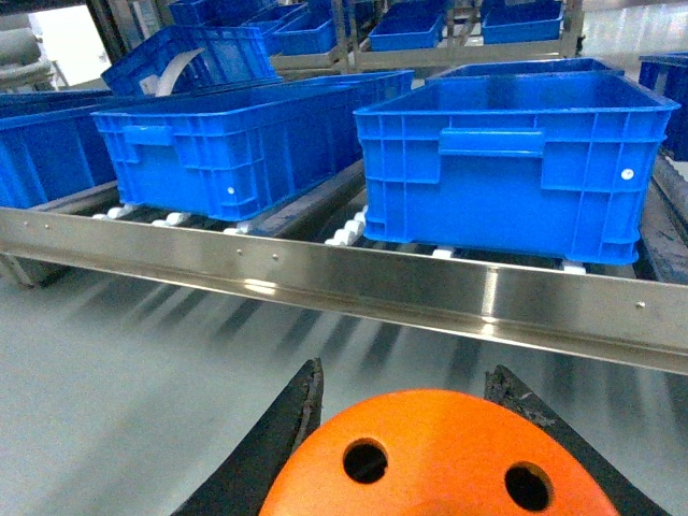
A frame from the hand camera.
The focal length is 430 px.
Question: Point to a tilted crate. Not visible? Then just say 'n/a'.
Answer: x=220, y=56

Question: Where in the image can you see the orange cap? Not visible? Then just say 'n/a'.
Answer: x=430, y=462

Question: What depth does the camera see the spot at pixel x=393, y=230 at?
Answer: 56.6 centimeters

Question: In terms of distance to the camera, which is greater: the spot at pixel x=229, y=321 or the spot at pixel x=122, y=86?
Answer: The spot at pixel x=122, y=86

